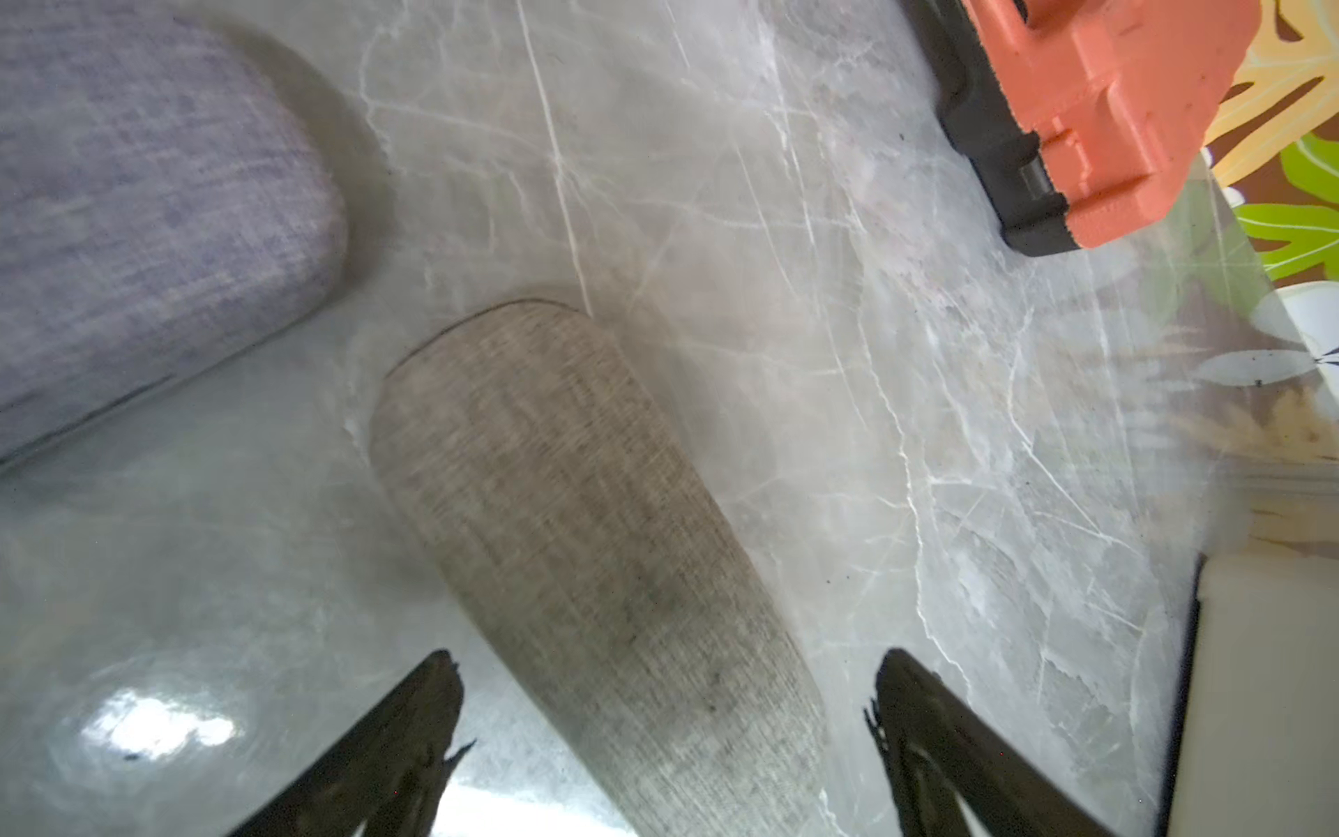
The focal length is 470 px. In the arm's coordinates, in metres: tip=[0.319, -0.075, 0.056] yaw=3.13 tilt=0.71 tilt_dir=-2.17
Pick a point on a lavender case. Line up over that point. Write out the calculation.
Lavender case: pixel (144, 217)
Spot straight below the gripper: (618, 633)
Error right in the picture ≈ -0.088 m
Error up in the picture ≈ 0.077 m
Picture right, in the arm's axes = (cos(yaw), sin(yaw)) = (cos(3.13), sin(3.13)) = (-1.000, 0.012)
Picture up, in the arm's axes = (-sin(yaw), cos(yaw)) = (-0.012, -1.000)
Move = error right * picture right + error up * picture up = -0.088 * (-1.000, 0.012) + 0.077 * (-0.012, -1.000) = (0.087, -0.078) m
Goal = tip + move = (0.319, -0.075) + (0.087, -0.078) = (0.406, -0.153) m
Distance to move = sqrt(0.087^2 + (-0.078)^2) = 0.117 m
Lined up already (within 0.02 m)? 0.117 >= 0.02, so no
